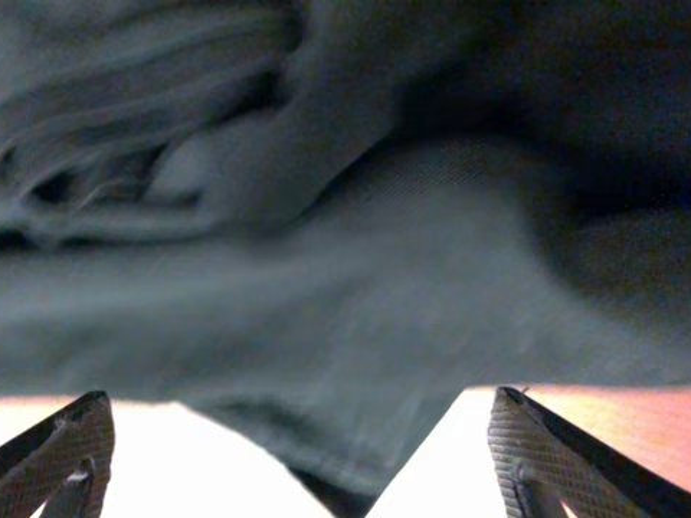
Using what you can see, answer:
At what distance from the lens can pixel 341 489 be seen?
0.617 feet

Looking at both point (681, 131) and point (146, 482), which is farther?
point (146, 482)

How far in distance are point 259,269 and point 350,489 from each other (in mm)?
100

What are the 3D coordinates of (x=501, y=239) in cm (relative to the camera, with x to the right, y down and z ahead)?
(4.3, -0.5, 13.6)

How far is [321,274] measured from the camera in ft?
0.49

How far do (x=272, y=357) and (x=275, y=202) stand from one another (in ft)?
0.20

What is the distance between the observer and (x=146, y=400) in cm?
18.9

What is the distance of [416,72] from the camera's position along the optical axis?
132 mm

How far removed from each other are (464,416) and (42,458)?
0.14 m

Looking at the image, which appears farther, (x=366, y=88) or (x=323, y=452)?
(x=323, y=452)

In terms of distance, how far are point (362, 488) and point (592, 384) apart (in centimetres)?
9.3

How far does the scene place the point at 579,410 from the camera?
162mm

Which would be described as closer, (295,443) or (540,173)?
(540,173)

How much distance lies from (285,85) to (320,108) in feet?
0.04

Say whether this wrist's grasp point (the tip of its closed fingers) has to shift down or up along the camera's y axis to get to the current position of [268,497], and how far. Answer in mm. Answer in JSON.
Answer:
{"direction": "down", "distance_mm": 70}

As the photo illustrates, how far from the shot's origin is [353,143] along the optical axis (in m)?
0.14

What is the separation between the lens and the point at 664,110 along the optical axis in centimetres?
12.8

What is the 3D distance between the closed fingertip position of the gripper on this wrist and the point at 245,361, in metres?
0.08

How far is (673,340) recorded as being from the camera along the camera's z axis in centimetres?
13.8

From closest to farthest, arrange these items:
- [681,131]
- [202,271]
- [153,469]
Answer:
1. [681,131]
2. [202,271]
3. [153,469]

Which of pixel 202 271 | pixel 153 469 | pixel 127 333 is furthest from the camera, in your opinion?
pixel 153 469

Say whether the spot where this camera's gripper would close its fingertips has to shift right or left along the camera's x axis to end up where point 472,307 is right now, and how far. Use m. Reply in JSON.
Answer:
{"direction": "right", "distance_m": 0.049}

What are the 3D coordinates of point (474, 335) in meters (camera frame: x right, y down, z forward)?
(0.041, 0.025, 0.155)

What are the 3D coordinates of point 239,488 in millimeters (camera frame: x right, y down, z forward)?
(-47, 103, 205)

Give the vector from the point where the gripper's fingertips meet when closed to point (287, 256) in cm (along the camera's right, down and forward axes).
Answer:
(-0.9, -3.5, 5.4)

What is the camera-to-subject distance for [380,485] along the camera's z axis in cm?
18.4

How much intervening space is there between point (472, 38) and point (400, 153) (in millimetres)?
35
